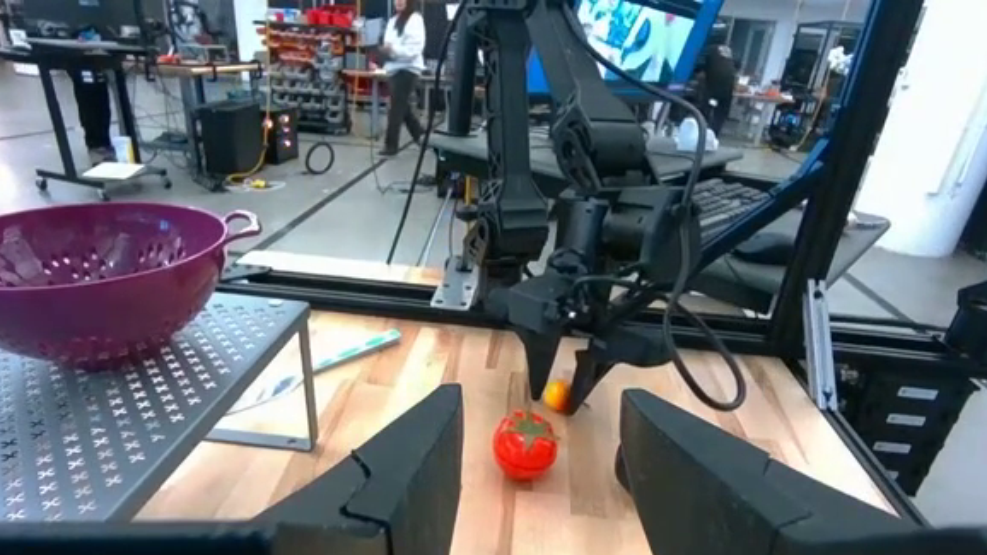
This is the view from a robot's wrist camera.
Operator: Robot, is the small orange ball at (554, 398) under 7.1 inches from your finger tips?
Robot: No.
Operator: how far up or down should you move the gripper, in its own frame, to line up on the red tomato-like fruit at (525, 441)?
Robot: 7.5 inches down.
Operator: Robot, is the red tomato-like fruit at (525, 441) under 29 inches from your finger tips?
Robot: Yes.
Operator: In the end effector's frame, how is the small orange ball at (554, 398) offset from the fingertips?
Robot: 1.9 inches right; 8.4 inches down; 15.4 inches forward.
